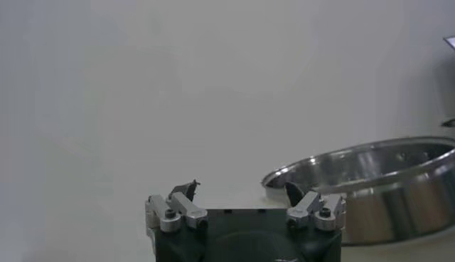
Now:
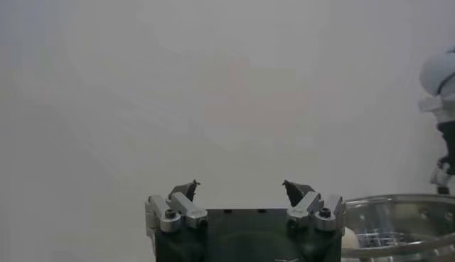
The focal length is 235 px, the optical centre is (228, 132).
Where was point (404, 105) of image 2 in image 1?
[385, 60]
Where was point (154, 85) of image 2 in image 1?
[130, 49]
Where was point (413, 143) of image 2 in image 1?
[394, 97]
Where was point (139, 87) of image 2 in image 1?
[114, 52]
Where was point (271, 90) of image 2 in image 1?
[254, 50]
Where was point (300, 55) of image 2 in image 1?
[282, 11]
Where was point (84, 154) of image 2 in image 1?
[63, 127]
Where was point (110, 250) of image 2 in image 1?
[103, 220]
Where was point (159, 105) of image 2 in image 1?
[138, 71]
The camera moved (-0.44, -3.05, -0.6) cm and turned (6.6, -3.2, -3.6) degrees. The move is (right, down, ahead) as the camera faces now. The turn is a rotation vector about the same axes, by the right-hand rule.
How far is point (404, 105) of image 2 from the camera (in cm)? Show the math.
In image 1: (385, 60)
Lens distortion: small
Corrected for the turn = (385, 60) rotated by (-6.6, 3.2, 3.6) degrees = (404, 97)
Parallax in y = 97 - 105 = -8 px, too small to triangulate
Depth: about 83.1 cm
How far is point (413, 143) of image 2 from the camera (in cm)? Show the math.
In image 1: (394, 97)
Lens distortion: small
Corrected for the turn = (394, 97) rotated by (-6.6, 3.2, 3.6) degrees = (414, 135)
Parallax in y = 135 - 143 = -8 px, too small to triangulate
Depth: about 81.1 cm
